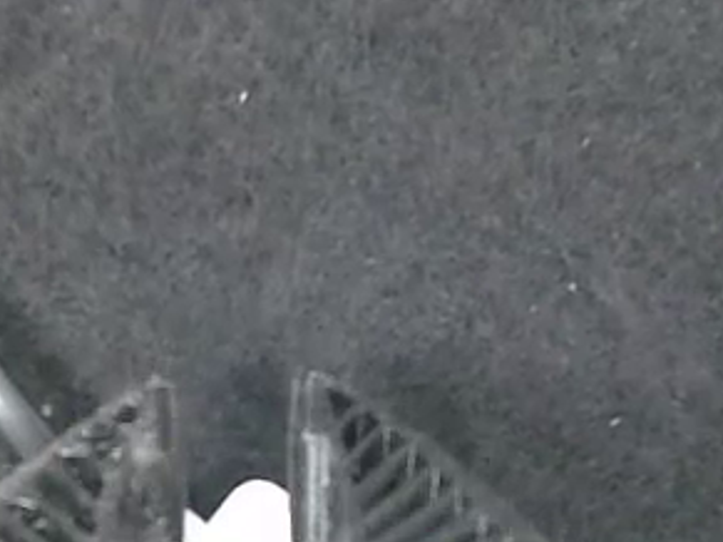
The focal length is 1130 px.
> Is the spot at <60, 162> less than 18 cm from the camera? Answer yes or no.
yes
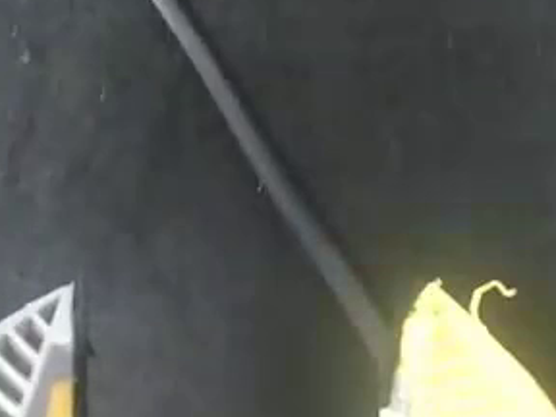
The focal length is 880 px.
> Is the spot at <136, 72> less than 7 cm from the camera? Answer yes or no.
no
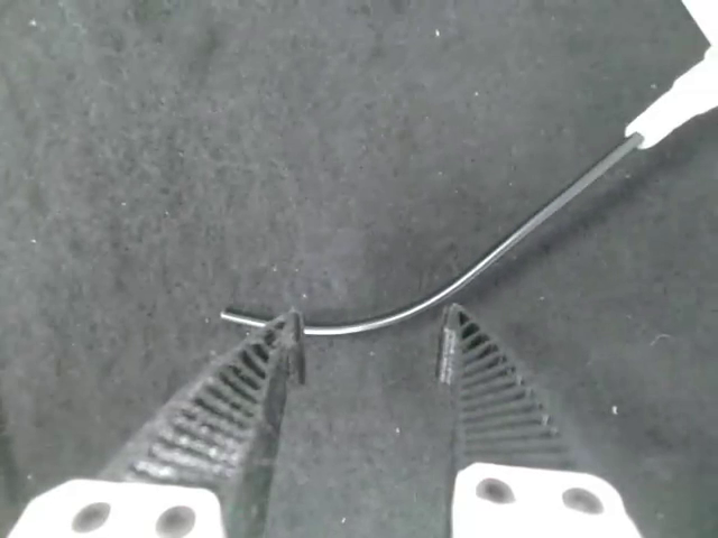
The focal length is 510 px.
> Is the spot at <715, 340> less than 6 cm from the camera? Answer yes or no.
no
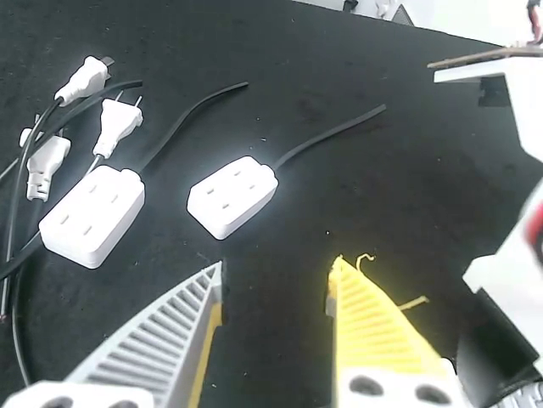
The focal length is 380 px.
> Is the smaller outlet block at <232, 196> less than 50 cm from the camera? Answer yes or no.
yes
